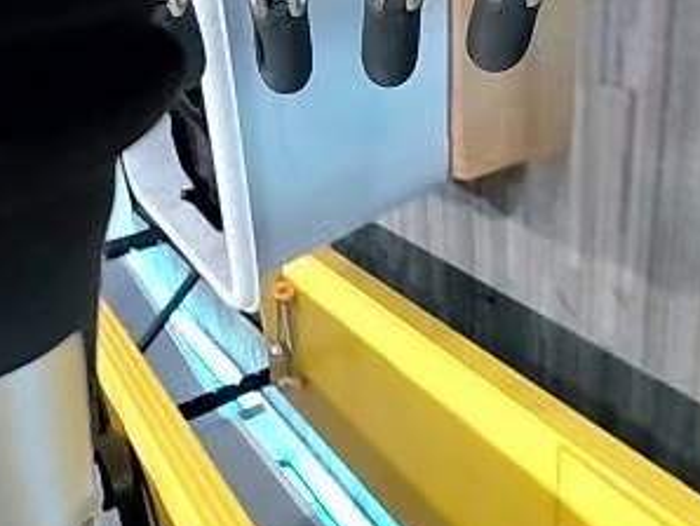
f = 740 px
**Question:** what is the distance from camera to point x=210, y=95 minus the distance to point x=106, y=170
**Answer:** approx. 457 millimeters

**Question:** what is the distance from camera to point x=682, y=315 minus the distance to point x=66, y=452
**Answer:** approx. 644 millimeters

**Question:** what is the distance from camera to point x=508, y=198 minus the distance to point x=492, y=437
**Answer:** approx. 128 millimeters

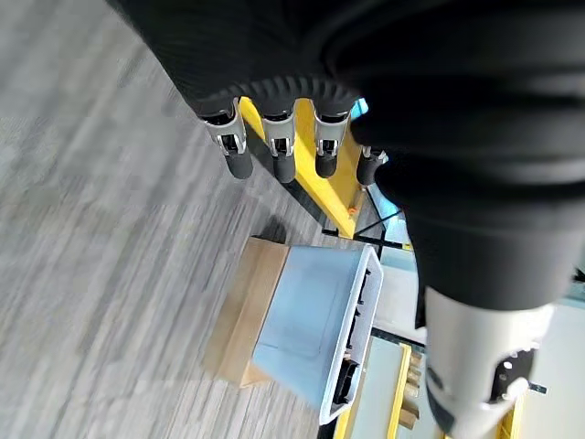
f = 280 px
**Question:** what is the distance from camera to point x=291, y=284 minus the distance to point x=339, y=43
**Answer:** approx. 763 millimeters

**Question:** what is the distance from camera to point x=313, y=352 minus the distance to point x=55, y=317
**Answer:** approx. 224 millimeters

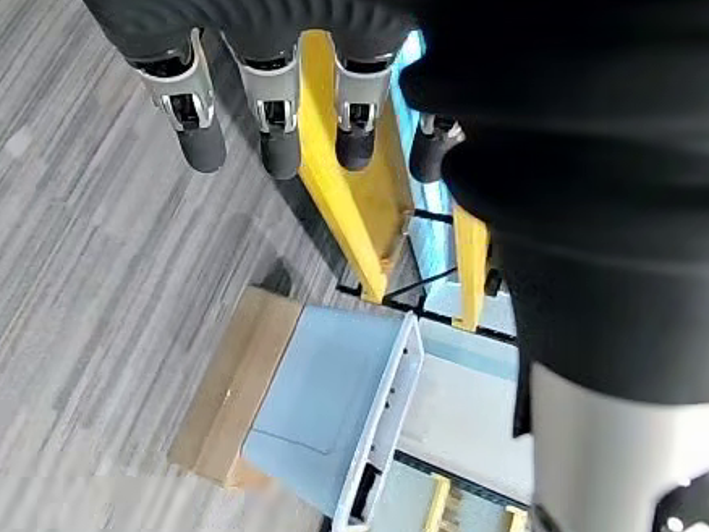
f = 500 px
**Question:** what is the distance from camera to point x=83, y=88 minus the distance to point x=502, y=130
**Answer:** approx. 592 millimeters

**Question:** what is the distance from camera to point x=8, y=105 minus the distance to point x=607, y=521
**Answer:** approx. 498 millimeters

